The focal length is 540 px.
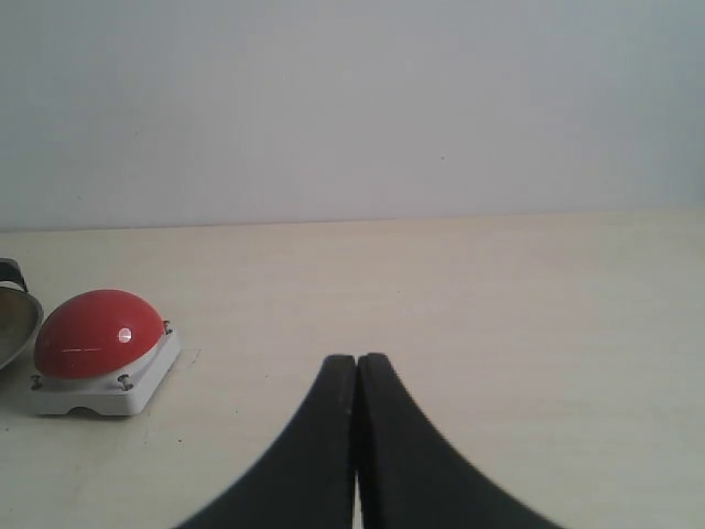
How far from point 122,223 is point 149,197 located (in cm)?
5.5

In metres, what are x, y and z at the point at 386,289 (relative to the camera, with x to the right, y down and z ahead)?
(0.036, 0.046, 0.545)

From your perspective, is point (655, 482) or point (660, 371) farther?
point (660, 371)

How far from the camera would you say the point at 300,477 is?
0.072 m

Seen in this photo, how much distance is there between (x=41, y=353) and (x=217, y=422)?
13.7 centimetres

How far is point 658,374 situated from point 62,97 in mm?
658

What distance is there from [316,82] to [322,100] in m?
0.022

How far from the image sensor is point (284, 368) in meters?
0.440

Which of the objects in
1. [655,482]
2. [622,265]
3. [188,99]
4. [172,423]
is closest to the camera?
[655,482]

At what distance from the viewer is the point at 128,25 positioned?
58.9 cm

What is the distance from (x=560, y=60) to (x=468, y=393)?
1.294 ft

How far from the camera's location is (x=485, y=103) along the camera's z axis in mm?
623

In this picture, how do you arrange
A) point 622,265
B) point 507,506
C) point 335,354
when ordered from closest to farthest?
point 507,506
point 335,354
point 622,265

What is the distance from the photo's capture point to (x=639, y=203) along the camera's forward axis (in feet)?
2.232

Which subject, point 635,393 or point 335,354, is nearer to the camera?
point 635,393

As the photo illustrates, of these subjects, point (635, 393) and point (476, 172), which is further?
point (476, 172)

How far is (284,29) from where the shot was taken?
58.8 centimetres

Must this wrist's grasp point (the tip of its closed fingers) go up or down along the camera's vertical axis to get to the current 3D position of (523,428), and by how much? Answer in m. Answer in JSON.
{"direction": "down", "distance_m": 0.092}

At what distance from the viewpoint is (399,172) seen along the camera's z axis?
66.5 centimetres

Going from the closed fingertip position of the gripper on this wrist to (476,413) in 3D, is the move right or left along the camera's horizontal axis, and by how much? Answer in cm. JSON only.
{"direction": "right", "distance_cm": 8.7}

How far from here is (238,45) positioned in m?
0.596

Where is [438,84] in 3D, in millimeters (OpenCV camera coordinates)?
(99, -179, 613)

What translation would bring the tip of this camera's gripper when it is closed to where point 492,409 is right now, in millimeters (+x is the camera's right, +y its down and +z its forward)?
(100, 84, 268)

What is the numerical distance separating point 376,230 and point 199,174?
22.8cm

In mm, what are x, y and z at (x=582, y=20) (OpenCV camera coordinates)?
(245, -235, 579)

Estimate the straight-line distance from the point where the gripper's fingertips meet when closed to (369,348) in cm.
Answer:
34.3

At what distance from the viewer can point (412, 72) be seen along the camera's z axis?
0.607 meters
